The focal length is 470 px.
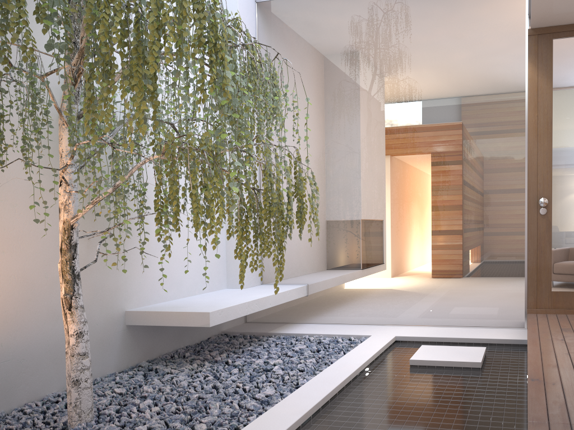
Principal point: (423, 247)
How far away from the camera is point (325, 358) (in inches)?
137

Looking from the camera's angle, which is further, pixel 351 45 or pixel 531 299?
pixel 351 45

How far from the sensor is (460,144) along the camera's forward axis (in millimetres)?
4220

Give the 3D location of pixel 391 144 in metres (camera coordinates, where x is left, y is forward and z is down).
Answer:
(0.28, 4.36, -0.95)

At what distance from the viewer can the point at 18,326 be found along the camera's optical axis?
264 centimetres

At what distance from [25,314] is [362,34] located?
3347 mm

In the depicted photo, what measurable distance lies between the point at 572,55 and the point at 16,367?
14.4ft

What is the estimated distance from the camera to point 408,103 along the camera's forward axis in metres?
4.31

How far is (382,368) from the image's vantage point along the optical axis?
3.27 m

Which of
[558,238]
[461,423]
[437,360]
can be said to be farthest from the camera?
[558,238]

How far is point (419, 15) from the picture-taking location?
167 inches

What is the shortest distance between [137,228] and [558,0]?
352 centimetres

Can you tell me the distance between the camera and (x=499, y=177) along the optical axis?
4.16 metres

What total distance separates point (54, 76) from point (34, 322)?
57.9 inches

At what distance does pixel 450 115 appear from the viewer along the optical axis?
4229 mm

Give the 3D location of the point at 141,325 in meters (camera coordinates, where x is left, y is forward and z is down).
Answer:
(2.05, 3.48, 0.58)

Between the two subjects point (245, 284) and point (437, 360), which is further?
point (245, 284)

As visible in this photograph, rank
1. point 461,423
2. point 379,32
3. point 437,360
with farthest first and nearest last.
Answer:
point 379,32, point 437,360, point 461,423

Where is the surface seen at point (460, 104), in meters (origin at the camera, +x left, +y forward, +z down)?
(-0.34, 4.20, -1.27)

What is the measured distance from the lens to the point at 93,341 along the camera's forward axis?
122 inches

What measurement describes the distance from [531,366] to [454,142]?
7.55 feet

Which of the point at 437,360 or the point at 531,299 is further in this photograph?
the point at 531,299

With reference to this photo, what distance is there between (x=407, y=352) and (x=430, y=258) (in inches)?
38.7
